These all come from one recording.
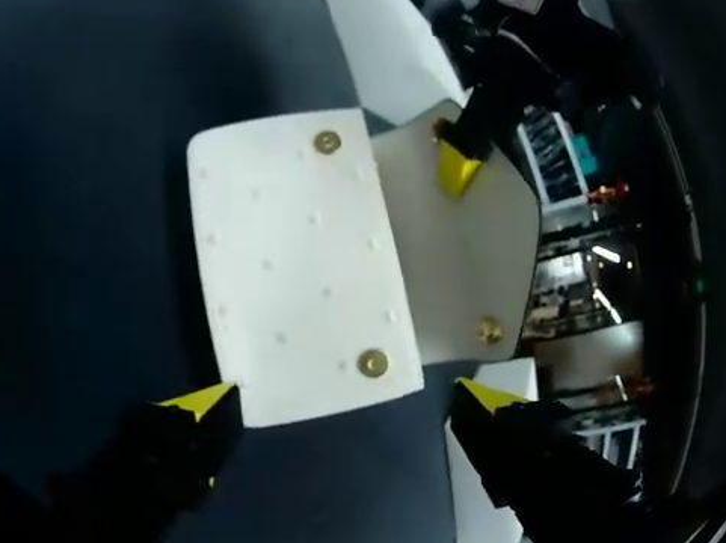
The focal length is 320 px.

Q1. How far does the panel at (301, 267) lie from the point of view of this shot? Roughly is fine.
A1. Relative to the camera, the panel at (301, 267) sits at a depth of 19 cm.

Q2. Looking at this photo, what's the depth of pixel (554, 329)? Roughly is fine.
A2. The camera's distance to pixel (554, 329) comes out to 389 cm.

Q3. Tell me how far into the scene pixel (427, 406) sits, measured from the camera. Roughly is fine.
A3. Pixel (427, 406) has a depth from the camera of 49 cm.

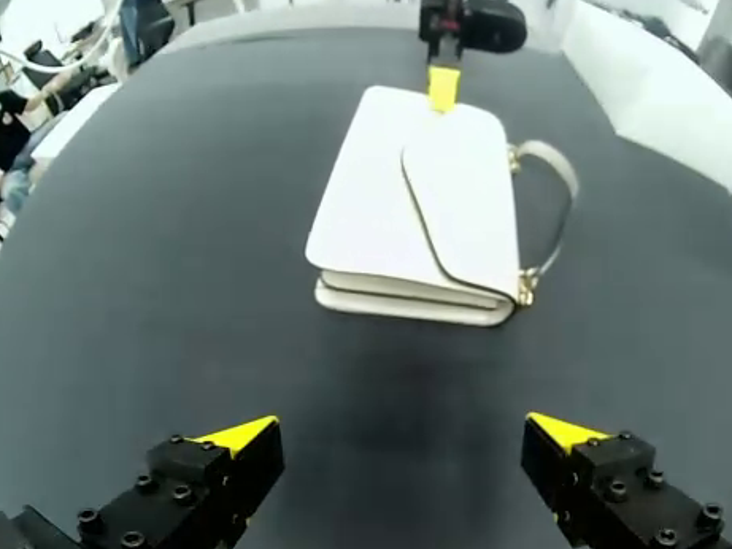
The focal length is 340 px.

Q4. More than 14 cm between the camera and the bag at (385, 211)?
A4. Yep.

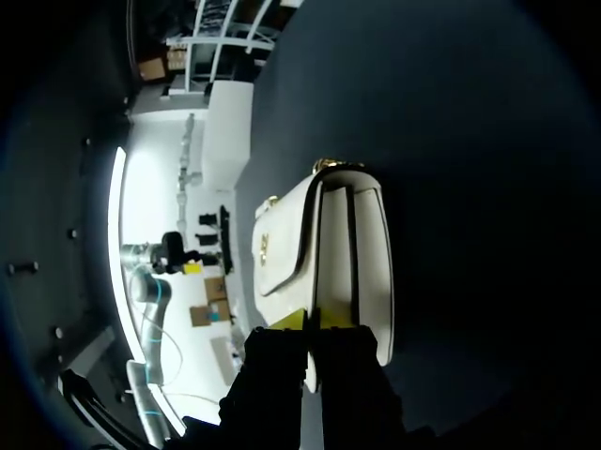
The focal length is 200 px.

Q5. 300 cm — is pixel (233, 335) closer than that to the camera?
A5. Yep.

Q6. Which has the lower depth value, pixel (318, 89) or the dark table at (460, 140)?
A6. Looking at pixel (318, 89) and the dark table at (460, 140), what sits nearer the lens is the dark table at (460, 140).

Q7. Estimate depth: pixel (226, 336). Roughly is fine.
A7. The camera's distance to pixel (226, 336) comes out to 260 cm.

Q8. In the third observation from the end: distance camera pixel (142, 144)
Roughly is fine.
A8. The depth of pixel (142, 144) is 19 cm.

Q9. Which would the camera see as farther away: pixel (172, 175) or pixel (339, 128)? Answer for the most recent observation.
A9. Of the two, pixel (172, 175) and pixel (339, 128), the farther is pixel (172, 175).

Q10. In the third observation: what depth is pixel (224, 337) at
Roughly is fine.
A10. The range from the camera to pixel (224, 337) is 258 cm.

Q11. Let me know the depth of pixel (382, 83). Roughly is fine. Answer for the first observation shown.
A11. Pixel (382, 83) is at a depth of 48 cm.

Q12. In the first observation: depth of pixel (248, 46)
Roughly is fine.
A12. From where the picture was taken, pixel (248, 46) is about 31 cm away.

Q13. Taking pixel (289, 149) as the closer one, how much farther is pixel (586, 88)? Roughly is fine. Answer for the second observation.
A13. Behind pixel (289, 149), at a greater camera distance, sits pixel (586, 88), by 11 cm.

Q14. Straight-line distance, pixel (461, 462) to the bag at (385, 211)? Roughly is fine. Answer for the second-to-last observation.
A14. From pixel (461, 462) to the bag at (385, 211) it is 16 cm.

